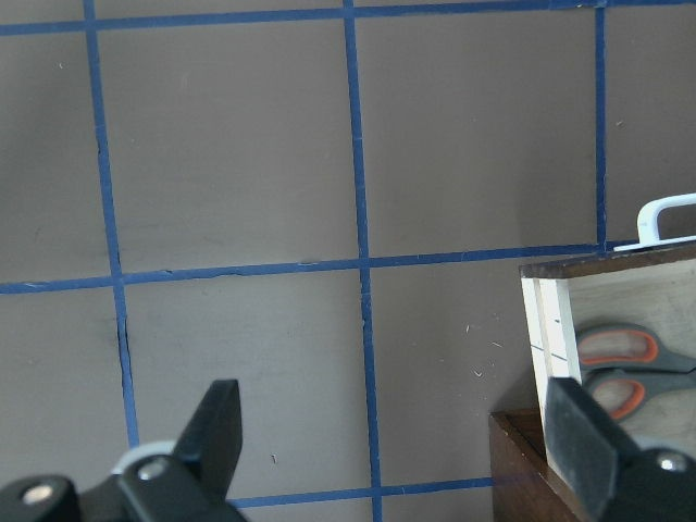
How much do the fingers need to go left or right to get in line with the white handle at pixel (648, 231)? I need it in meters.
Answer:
right by 0.191 meters
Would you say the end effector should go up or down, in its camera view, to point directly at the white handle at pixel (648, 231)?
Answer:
up
